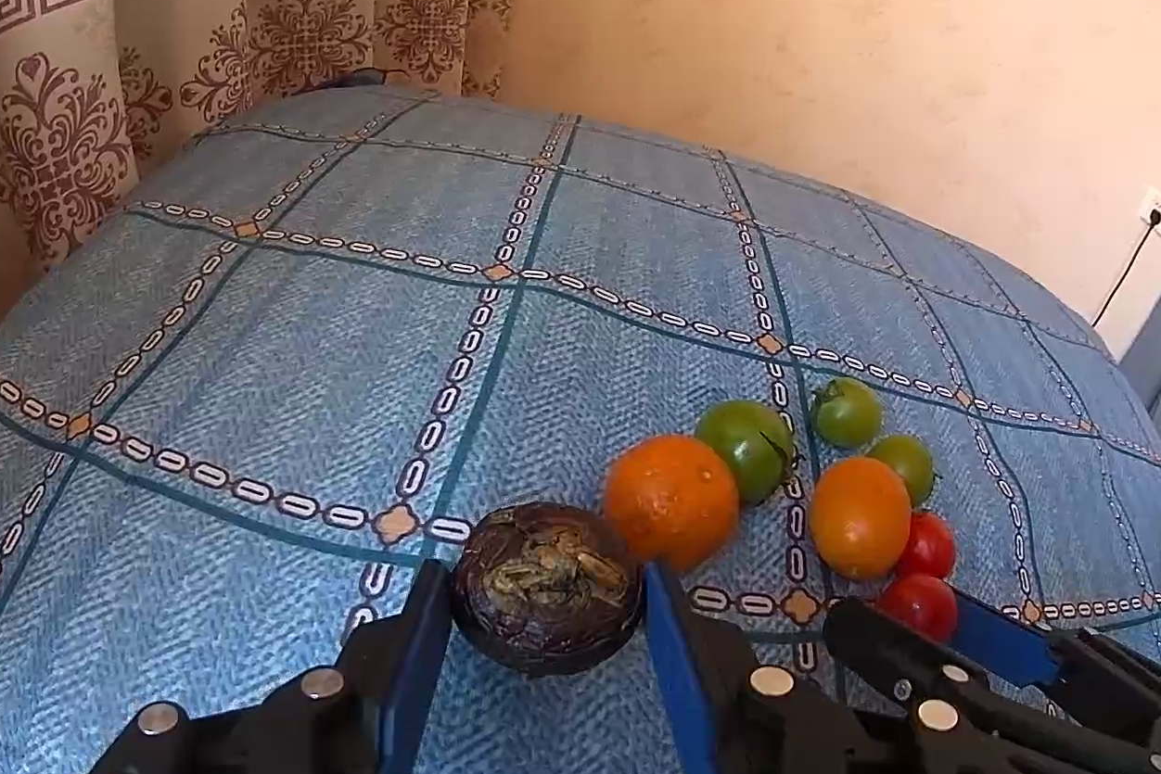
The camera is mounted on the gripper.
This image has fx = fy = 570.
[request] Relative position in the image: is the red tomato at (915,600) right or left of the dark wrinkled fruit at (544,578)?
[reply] right
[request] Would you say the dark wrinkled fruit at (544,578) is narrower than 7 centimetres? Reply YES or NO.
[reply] YES
